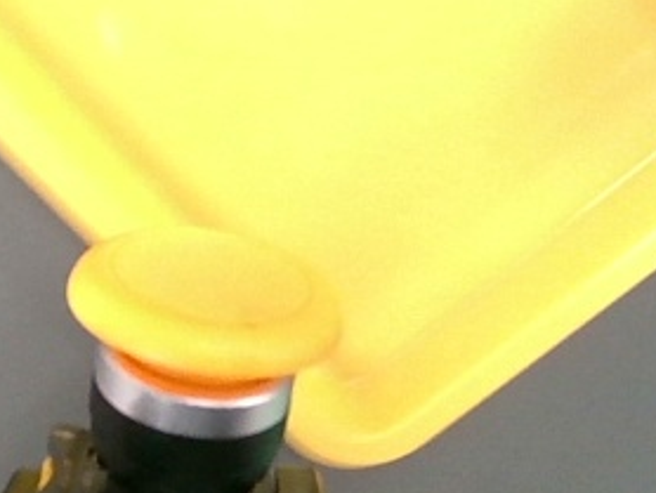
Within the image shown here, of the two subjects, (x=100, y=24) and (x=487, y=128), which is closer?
(x=100, y=24)

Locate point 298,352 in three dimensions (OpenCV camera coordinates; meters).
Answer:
(-0.004, 0.015, 0.130)

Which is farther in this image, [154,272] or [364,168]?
[364,168]

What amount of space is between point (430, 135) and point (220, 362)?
0.853ft

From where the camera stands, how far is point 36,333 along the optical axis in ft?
1.25

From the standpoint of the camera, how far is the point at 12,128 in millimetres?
316

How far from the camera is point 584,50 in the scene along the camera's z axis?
0.37 meters

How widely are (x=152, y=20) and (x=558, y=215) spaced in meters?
0.18

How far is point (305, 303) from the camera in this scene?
0.14 m

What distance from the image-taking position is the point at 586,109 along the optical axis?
37.7cm

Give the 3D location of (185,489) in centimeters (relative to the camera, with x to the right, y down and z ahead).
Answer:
(-2.0, 3.4, 12.9)

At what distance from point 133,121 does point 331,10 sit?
0.287 ft

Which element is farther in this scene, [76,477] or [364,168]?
[364,168]

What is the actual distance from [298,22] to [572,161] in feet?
0.41

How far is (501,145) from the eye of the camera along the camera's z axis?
1.236ft

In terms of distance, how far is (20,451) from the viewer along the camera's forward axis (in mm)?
398

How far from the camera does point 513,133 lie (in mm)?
376
